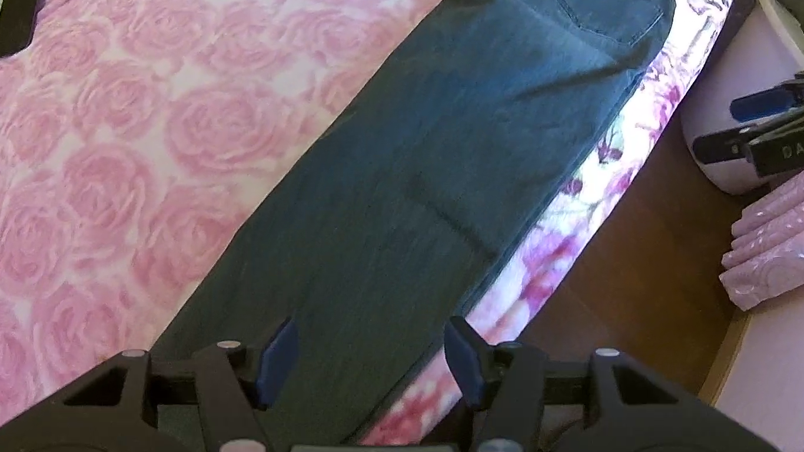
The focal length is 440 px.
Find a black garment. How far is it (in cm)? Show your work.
Pixel: (398, 218)
Edges: (345, 111), (514, 248)
Span in the image = √((514 - 345)² + (248 - 111)²) = 218 px
Physical span ≈ 18.9 cm
Depth = focal length × physical span / span in the image = 440 × 18.9 / 218 = 38.1 cm
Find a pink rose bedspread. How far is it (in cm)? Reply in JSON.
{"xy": [192, 53], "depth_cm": 40.4}
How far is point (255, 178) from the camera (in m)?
0.357
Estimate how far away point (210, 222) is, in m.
0.340
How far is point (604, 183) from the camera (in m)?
0.387
